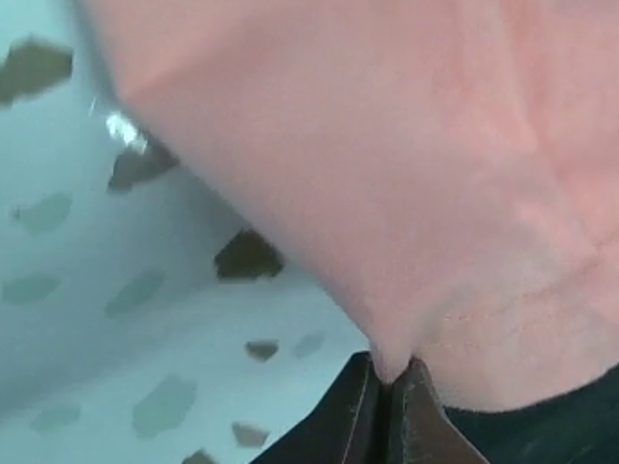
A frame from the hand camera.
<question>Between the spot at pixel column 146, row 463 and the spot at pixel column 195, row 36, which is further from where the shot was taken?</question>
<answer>The spot at pixel column 146, row 463.</answer>
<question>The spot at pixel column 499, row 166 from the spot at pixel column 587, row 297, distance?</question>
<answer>Approx. 0.044 m.</answer>
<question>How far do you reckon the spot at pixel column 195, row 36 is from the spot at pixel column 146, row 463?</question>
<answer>Approx. 0.115 m.</answer>
